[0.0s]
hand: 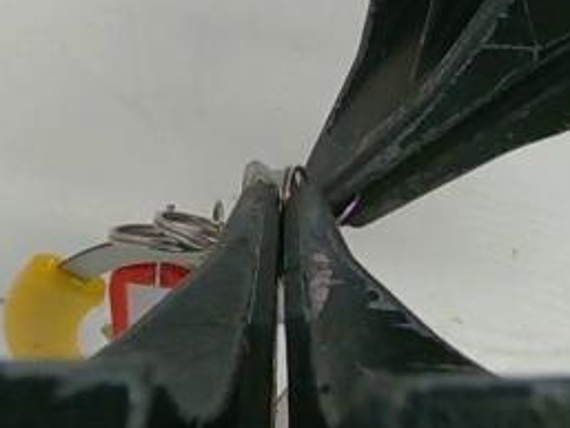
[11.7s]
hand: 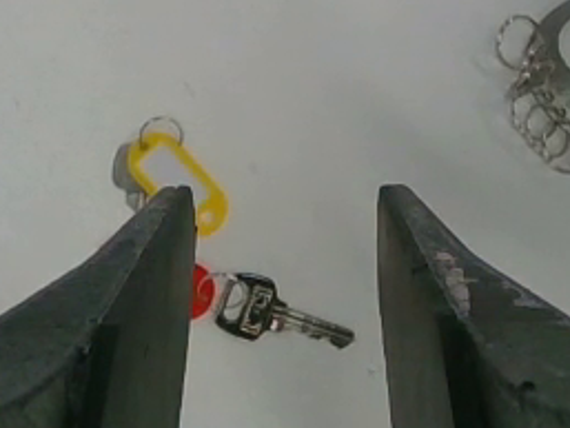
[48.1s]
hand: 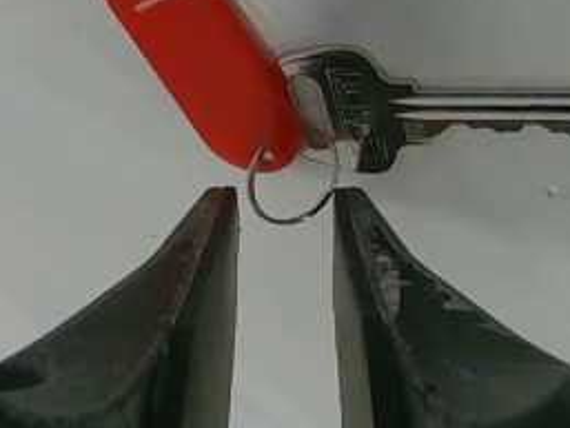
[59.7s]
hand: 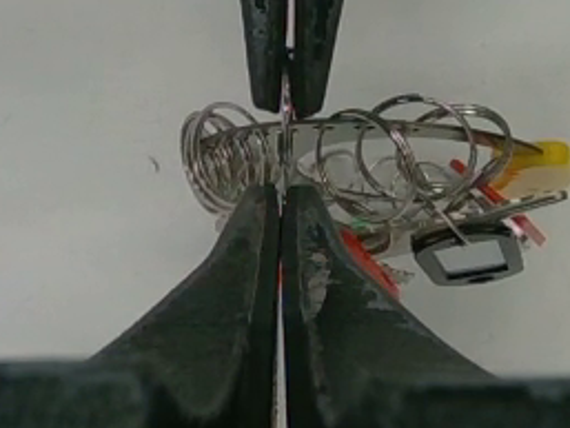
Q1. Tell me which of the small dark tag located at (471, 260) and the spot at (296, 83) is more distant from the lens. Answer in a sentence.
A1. The small dark tag located at (471, 260) is farther.

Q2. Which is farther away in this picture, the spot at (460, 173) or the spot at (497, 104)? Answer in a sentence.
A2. The spot at (497, 104) is the farther one.

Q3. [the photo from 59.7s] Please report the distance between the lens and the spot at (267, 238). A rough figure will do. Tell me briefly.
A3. Estimated at 12 centimetres.

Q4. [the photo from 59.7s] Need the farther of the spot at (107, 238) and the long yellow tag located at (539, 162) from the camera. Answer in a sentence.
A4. The spot at (107, 238), it's more distant.

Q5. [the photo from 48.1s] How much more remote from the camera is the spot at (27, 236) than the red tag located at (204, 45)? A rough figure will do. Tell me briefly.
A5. by 8 centimetres

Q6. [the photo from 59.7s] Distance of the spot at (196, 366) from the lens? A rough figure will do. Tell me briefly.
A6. Close to 8 centimetres.

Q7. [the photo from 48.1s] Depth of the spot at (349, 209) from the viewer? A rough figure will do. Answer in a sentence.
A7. I'd say 13 centimetres.

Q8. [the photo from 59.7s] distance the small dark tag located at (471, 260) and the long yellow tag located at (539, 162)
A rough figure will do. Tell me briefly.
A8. Roughly 3 centimetres.

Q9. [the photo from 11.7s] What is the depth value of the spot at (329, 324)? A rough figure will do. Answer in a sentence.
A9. That's 33 centimetres.

